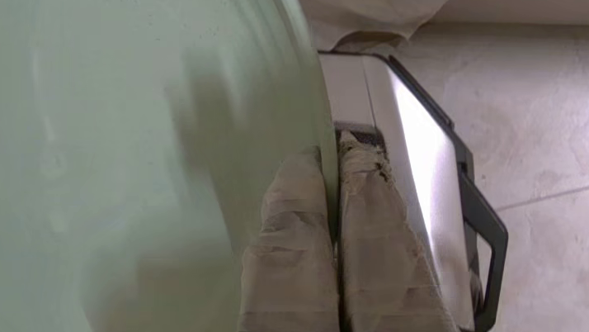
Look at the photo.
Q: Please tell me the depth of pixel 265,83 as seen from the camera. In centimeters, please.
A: 14.9 centimetres
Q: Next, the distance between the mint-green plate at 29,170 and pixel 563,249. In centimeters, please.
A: 81.0 centimetres
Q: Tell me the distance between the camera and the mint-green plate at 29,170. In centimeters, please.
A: 19.4 centimetres
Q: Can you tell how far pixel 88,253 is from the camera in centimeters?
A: 19.3 centimetres
